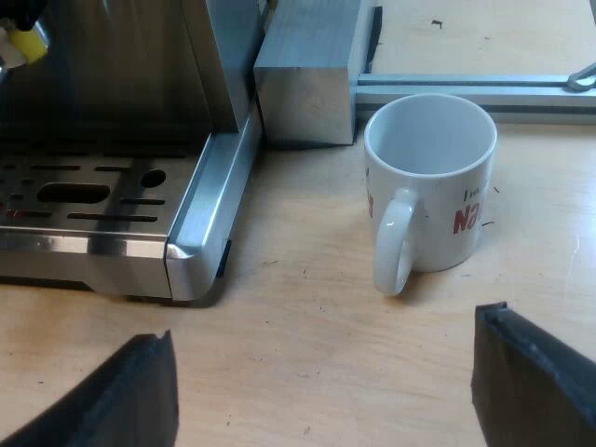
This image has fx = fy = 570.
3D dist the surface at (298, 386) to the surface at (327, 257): 0.103 meters
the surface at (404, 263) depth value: 0.354 meters
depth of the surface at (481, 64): 0.554 meters
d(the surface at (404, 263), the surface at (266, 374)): 0.113 meters
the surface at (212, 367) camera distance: 0.374 meters
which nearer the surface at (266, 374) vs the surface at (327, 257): The surface at (266, 374)
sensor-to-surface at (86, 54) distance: 0.418 meters
